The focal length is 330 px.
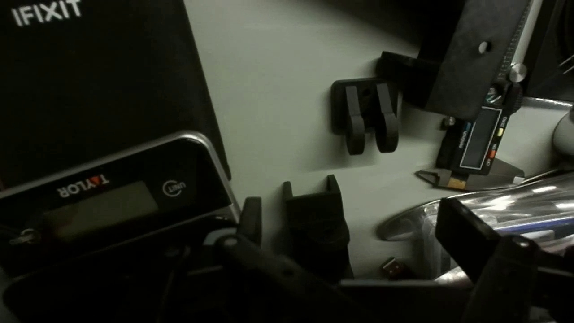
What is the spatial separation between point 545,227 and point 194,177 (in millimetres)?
232

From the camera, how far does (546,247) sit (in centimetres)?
21.4

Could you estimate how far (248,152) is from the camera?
0.725 feet

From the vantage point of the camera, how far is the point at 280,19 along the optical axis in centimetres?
19.2

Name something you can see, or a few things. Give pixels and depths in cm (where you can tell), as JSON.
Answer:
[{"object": "iFixit case", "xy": [99, 80], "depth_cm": 17.6}, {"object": "double hook", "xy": [365, 114], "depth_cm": 20.2}, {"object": "angled block", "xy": [453, 76], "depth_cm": 17.3}, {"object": "clear bag", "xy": [528, 198]}, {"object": "Taylor scale", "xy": [103, 193], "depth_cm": 19.2}]

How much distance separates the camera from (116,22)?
167 millimetres

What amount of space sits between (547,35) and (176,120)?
0.220 m

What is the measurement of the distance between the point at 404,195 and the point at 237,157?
0.122 m

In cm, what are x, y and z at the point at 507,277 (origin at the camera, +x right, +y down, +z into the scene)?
(5.9, 3.1, 8.9)

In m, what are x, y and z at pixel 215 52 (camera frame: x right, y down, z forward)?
(-0.043, -0.067, 0.197)

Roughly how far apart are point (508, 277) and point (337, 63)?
0.149m

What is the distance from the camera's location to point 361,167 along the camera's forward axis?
0.228 metres

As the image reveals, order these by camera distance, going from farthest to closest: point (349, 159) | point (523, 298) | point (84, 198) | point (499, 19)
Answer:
point (349, 159), point (84, 198), point (499, 19), point (523, 298)

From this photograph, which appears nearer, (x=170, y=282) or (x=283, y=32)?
(x=170, y=282)

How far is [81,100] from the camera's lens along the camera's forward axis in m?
0.179

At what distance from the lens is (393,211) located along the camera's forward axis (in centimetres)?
24.2

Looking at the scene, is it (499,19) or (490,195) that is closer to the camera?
(499,19)

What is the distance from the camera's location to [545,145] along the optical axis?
8.81 inches
